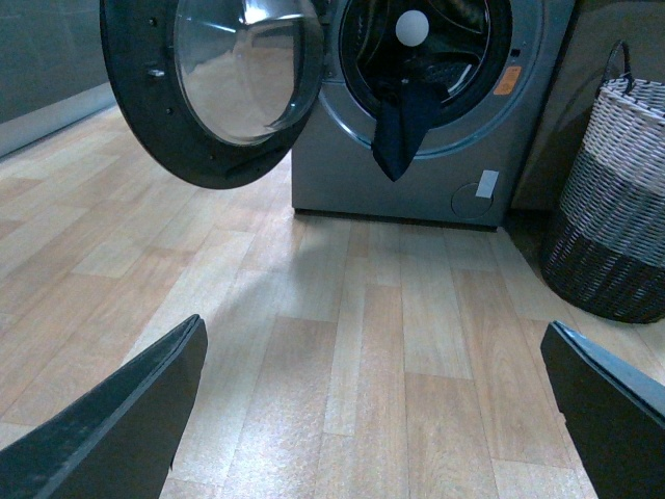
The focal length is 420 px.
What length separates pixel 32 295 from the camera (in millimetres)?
871

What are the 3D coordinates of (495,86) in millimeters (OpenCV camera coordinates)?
(380, -394, 962)

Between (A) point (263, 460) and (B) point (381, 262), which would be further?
(B) point (381, 262)

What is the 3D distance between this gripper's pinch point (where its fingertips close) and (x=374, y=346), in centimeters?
73.1

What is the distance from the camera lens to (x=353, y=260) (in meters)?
1.045

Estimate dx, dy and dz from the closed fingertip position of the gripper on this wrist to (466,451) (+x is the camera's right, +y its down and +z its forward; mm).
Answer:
(196, 284, 533)

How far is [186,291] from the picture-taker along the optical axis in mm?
911

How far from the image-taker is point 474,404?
0.709 m

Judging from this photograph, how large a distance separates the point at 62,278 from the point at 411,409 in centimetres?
79.8

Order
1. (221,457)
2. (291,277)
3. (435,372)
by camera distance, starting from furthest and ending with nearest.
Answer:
(291,277)
(435,372)
(221,457)

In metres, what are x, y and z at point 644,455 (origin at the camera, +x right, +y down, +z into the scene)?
(0.056, 0.036, 0.073)

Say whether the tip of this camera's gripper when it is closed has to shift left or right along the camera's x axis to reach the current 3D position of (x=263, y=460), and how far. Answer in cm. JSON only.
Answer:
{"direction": "left", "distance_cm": 11.2}

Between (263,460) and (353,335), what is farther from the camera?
(353,335)

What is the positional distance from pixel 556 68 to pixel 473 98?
18.6 cm

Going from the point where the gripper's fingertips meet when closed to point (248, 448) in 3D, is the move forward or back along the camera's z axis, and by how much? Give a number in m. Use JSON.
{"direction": "forward", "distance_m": 0.520}

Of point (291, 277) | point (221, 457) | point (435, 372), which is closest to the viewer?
point (221, 457)

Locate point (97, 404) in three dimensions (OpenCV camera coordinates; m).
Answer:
(-0.040, 0.026, 0.070)

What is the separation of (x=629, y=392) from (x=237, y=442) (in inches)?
25.29

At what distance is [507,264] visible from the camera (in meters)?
1.080

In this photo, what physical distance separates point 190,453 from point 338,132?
780 mm

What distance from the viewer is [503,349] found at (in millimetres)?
825

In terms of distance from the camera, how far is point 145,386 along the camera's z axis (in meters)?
0.076

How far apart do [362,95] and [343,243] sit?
0.374 meters

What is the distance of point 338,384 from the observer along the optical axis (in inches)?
28.84

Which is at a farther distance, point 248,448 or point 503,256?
point 503,256

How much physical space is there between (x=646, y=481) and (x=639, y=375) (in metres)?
0.019

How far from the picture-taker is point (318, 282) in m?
0.967
